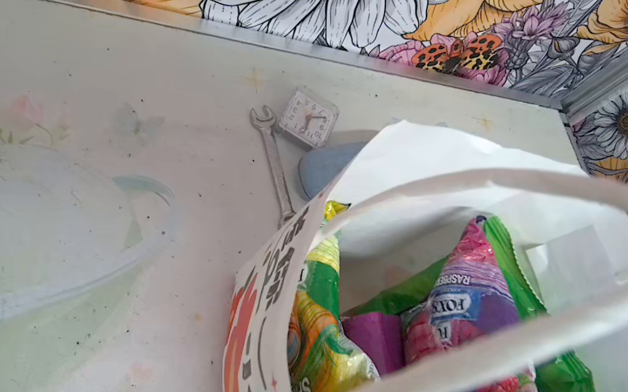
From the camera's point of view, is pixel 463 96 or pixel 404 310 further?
pixel 463 96

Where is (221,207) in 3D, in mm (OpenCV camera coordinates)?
(-93, 10, 416)

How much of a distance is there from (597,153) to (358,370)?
79.1cm

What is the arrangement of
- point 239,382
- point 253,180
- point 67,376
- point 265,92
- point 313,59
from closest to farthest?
point 239,382 → point 67,376 → point 253,180 → point 265,92 → point 313,59

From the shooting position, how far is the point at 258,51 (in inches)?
20.49

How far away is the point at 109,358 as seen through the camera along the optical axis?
32.5 centimetres

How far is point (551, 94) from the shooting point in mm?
791

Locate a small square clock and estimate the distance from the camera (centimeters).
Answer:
(308, 117), 47.8 centimeters

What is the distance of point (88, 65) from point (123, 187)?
0.130 meters

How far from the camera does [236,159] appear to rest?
445 mm

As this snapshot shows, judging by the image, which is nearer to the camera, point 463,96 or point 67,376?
point 67,376

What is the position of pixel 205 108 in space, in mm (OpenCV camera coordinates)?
(-118, -89, 455)

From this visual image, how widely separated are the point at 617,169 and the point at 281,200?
0.662 meters

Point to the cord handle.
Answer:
(508,368)

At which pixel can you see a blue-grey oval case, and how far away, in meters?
(324, 164), 0.448 meters

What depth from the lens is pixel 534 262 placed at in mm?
262

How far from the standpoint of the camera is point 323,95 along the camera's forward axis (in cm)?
53.5

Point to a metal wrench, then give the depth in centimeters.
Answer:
(273, 158), 46.1 centimeters

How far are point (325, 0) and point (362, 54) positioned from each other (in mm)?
112

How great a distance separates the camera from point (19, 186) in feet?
1.152

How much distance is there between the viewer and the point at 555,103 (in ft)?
2.598
